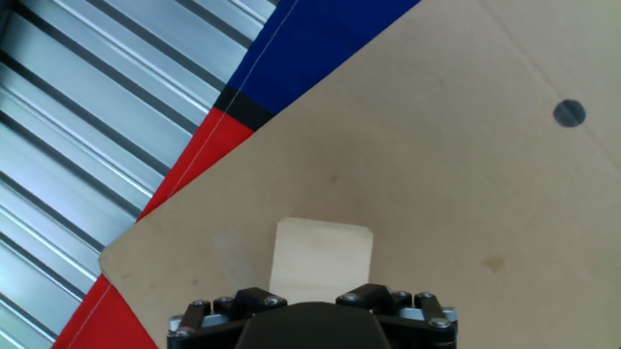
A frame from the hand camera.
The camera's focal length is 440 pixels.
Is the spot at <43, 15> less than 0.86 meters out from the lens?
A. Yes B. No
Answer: A.
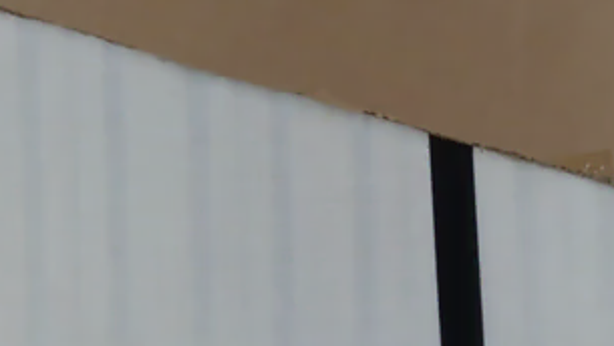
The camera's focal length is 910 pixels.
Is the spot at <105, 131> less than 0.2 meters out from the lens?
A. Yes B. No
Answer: B.
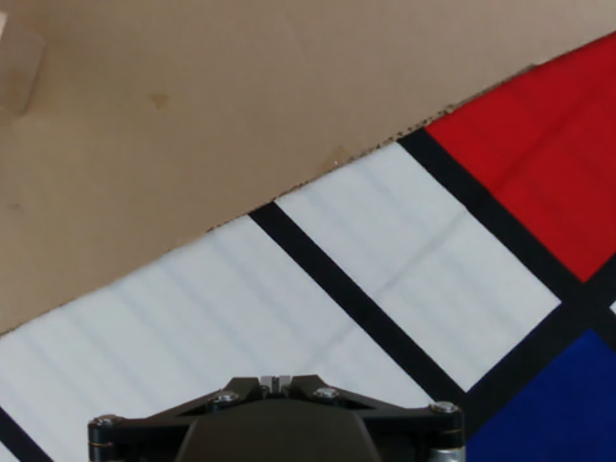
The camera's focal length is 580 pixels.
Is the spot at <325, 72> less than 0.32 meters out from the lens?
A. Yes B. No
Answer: B.
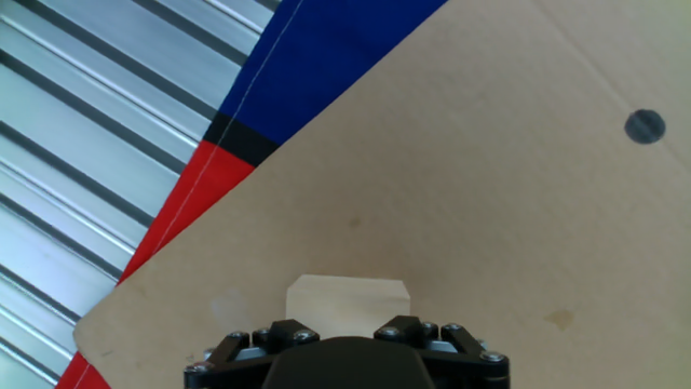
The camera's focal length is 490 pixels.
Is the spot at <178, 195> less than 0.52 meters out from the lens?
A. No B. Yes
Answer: B.
